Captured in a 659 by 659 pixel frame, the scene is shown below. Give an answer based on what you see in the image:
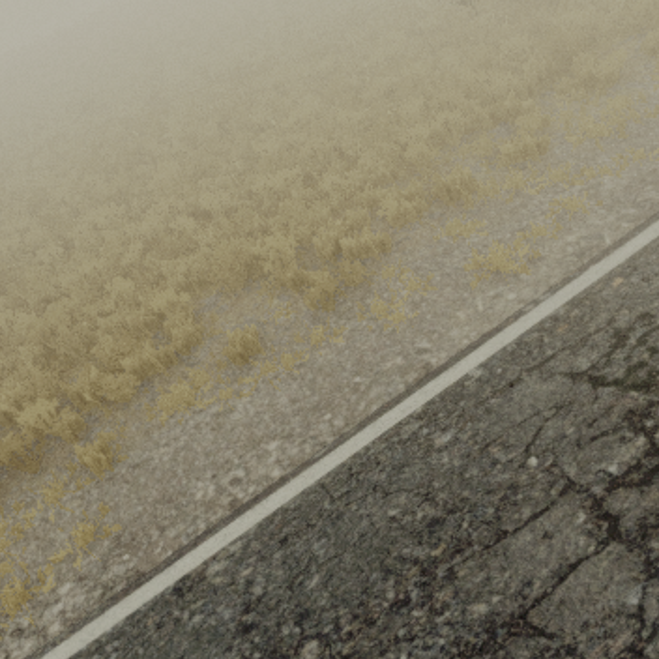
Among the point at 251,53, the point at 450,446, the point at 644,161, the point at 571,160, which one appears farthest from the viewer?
the point at 251,53

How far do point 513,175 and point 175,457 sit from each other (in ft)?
18.2

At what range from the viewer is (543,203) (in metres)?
7.46

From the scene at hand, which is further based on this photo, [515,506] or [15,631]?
[15,631]

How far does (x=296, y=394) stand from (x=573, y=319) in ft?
8.78

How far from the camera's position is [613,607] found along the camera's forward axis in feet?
13.0

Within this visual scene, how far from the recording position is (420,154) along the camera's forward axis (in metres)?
8.58

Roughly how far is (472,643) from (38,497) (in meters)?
4.51

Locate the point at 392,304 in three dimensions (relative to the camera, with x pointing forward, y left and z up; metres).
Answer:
(6.87, -0.65, 0.32)

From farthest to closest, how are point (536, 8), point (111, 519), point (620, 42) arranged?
1. point (536, 8)
2. point (620, 42)
3. point (111, 519)

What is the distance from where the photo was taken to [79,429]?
267 inches

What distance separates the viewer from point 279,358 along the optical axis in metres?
6.76

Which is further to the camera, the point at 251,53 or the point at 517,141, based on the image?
the point at 251,53

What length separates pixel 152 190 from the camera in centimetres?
1148

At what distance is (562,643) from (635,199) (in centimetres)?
492

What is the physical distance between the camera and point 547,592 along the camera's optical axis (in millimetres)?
4104

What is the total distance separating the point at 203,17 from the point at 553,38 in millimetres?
18052

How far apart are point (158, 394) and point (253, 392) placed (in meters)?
1.26

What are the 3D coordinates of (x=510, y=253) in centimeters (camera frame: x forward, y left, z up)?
(696, -195, 89)

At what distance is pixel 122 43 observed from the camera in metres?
25.5

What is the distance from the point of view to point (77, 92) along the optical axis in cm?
1955

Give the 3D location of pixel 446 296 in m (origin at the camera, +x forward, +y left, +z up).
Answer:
(6.73, -1.21, 0.40)

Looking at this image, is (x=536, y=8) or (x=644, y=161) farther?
(x=536, y=8)
